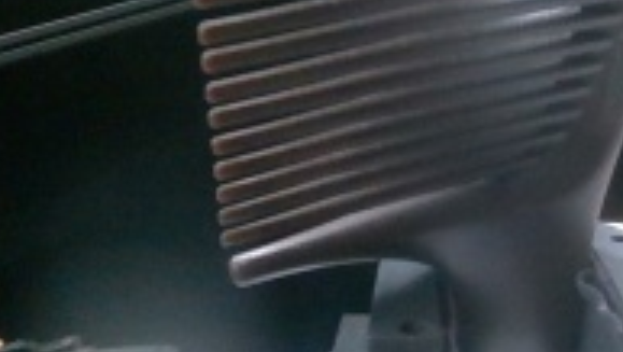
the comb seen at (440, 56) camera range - 7 centimeters.
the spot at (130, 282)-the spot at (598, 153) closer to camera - The spot at (598, 153).
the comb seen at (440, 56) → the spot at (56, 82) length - 115 centimeters.
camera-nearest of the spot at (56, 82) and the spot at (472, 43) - The spot at (472, 43).
